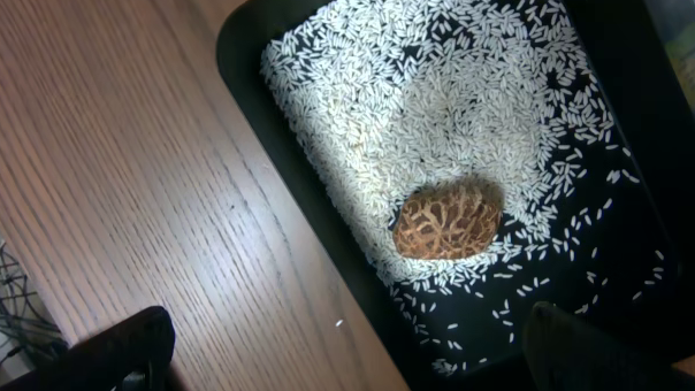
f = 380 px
forward fingertip travel left to the black rectangular tray near (666, 326) ... 9cm
end effector line-up move for the black rectangular tray near (666, 326) ... Right by 19cm, then down by 10cm
